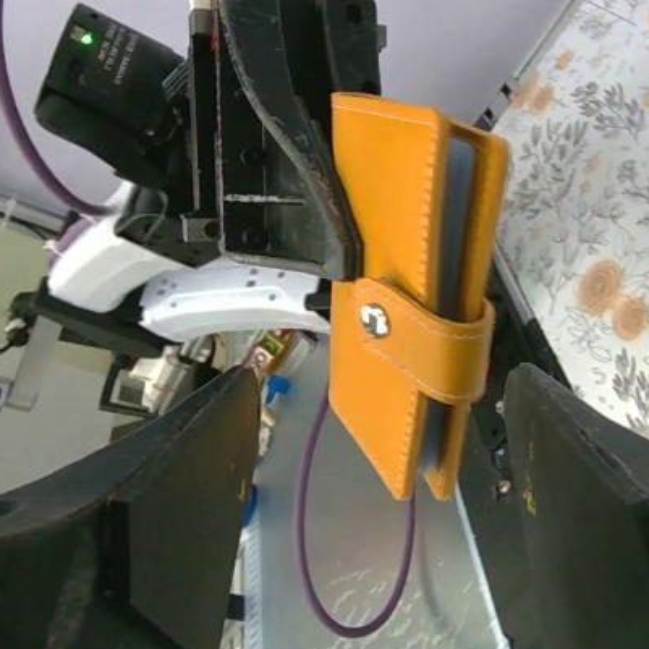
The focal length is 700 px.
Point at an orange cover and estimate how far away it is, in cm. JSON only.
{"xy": [410, 356], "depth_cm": 17.6}
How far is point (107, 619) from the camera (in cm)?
7.1
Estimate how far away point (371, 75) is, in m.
0.26
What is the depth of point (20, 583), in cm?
5.5
